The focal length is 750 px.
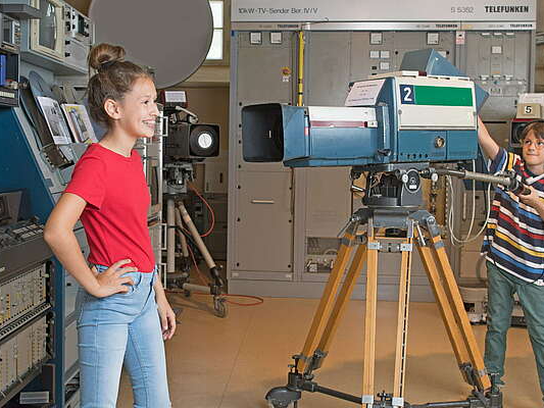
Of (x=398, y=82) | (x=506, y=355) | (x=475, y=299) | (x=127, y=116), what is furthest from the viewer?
(x=475, y=299)

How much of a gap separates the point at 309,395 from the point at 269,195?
272cm

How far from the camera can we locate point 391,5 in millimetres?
5946

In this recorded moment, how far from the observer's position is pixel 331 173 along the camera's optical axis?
6086 mm

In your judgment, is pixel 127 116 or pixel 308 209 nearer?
pixel 127 116

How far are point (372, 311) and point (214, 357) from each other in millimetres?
1685

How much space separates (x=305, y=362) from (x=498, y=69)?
3.66 meters

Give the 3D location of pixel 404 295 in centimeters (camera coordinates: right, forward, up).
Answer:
(49, 280, -34)

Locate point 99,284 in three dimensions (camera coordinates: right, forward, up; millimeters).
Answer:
(-442, 1927, -205)

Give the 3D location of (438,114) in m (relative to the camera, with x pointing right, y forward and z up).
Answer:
(0.62, 2.82, 0.33)

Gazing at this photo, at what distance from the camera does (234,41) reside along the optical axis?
6066 millimetres

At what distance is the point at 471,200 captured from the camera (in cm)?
608

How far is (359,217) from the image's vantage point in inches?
118

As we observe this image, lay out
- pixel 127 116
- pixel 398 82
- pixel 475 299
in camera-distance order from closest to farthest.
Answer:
pixel 127 116, pixel 398 82, pixel 475 299

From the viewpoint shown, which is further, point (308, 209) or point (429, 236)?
point (308, 209)

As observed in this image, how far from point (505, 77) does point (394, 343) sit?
251 cm

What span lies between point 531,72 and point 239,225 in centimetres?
262

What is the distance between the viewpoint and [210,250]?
8289mm

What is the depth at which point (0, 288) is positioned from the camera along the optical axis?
2447 millimetres

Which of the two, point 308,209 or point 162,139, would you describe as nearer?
point 162,139

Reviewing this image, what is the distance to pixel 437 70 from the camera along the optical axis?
3014 mm

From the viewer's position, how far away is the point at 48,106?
10.4 feet

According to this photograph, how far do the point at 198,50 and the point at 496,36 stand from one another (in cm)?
248
